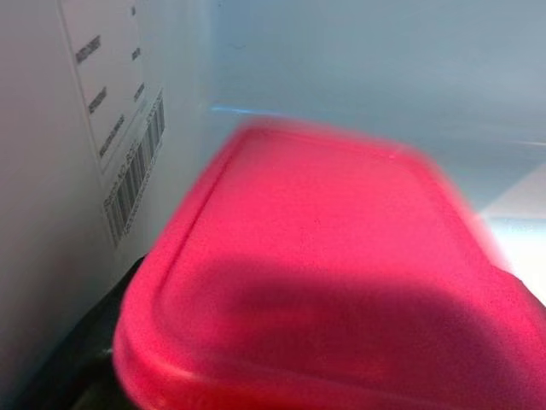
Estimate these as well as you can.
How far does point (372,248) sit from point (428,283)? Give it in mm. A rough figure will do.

12 mm

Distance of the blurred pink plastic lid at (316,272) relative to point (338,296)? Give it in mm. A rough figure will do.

6 mm

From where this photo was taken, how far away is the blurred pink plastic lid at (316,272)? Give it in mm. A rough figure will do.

63 mm

